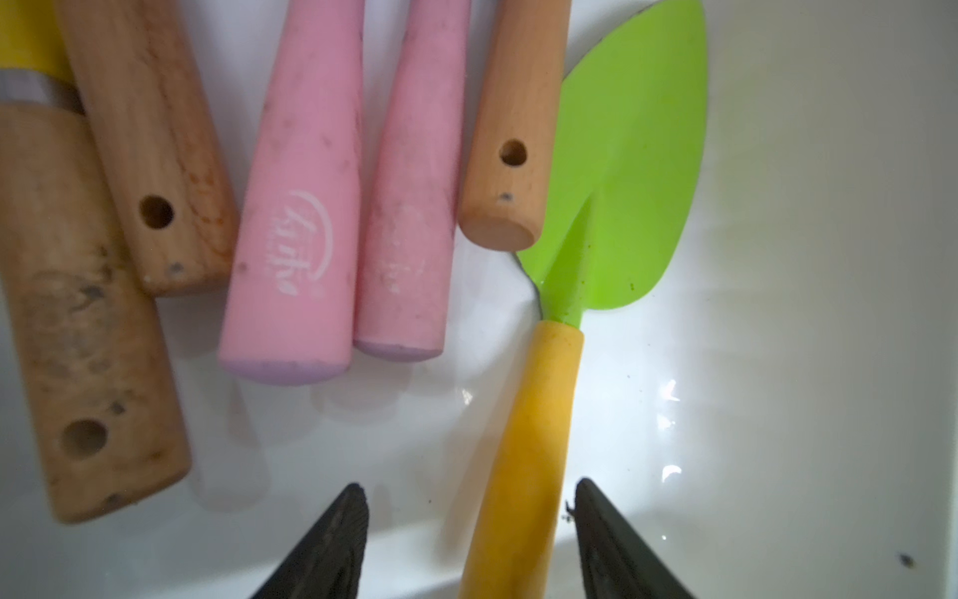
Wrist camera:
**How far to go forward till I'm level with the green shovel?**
1.9 inches

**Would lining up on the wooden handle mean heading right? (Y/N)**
Y

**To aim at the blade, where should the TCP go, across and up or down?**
right by 2.3 inches and up by 3.1 inches

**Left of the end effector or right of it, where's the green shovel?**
right

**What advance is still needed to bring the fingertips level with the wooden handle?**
1.2 inches

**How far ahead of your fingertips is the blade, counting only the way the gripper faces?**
2.7 inches

